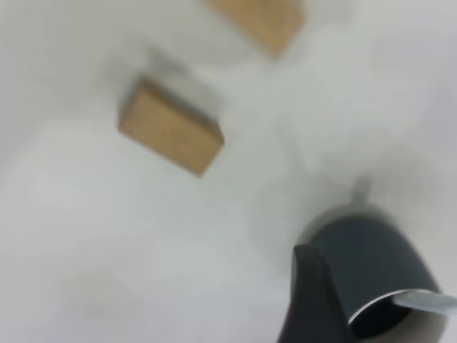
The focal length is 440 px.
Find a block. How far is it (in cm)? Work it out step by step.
Location: (162, 123)
Edge pixels: (130, 103), (216, 154)
Size in pixels = sqrt((216 - 130)**2 + (154 - 103)**2) = 100 px
Actual size ~ 6.2 cm
Depth = focal length * actual size / size in pixels = 440 * 6.2 / 100 = 27.3 cm
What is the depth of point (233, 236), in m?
0.34
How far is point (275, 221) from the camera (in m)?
0.34
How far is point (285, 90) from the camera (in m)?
0.29
